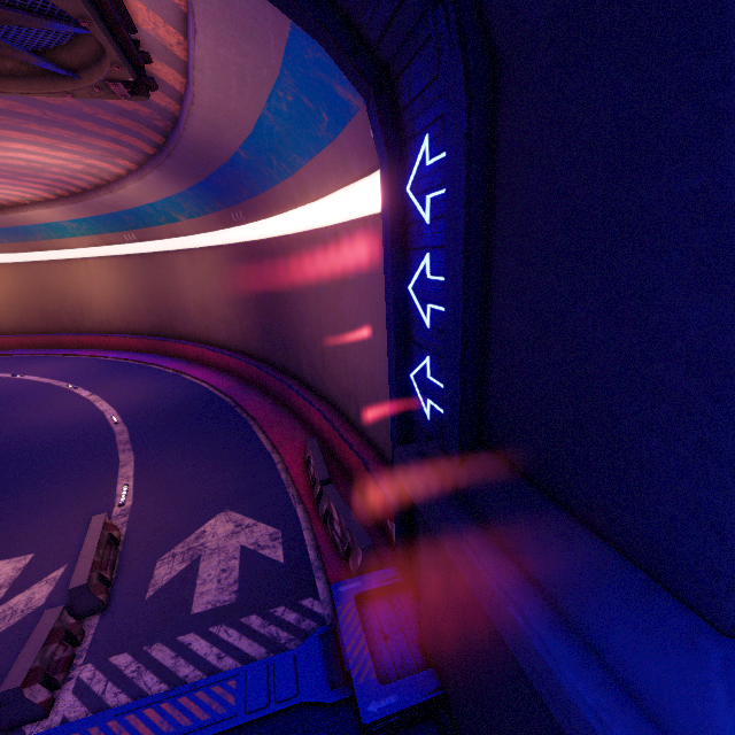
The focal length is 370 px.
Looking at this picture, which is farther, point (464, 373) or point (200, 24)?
point (200, 24)

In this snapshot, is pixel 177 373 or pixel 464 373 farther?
pixel 177 373

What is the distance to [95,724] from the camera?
5.82m

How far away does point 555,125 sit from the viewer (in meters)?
2.79

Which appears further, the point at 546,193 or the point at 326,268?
the point at 326,268

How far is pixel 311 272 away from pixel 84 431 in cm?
1282

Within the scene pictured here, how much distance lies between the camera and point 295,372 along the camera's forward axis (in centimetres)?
1717

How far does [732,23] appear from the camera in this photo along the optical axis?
175 cm

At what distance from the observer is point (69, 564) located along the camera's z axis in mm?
9102

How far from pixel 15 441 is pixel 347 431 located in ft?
49.5

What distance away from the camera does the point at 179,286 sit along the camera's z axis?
84.4ft

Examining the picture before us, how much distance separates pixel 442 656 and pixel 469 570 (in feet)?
9.86

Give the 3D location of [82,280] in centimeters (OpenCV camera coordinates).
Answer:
(-2411, -733, 3105)

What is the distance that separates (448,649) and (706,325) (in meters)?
5.40

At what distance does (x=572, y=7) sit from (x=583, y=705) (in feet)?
15.2

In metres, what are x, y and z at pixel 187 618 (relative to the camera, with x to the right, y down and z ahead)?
(-3.69, 5.15, 7.54)

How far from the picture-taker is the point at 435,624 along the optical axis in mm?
5621

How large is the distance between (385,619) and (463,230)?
7.11 m

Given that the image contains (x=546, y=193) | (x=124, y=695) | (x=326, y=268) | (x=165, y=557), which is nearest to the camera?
(x=546, y=193)

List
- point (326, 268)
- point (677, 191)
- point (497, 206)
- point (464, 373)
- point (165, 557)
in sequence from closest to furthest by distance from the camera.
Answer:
point (677, 191)
point (497, 206)
point (464, 373)
point (165, 557)
point (326, 268)

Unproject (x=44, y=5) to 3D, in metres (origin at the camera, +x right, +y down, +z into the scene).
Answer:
(-5.88, -6.59, 6.69)

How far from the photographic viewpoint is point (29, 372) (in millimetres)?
26547

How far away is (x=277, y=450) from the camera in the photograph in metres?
13.7
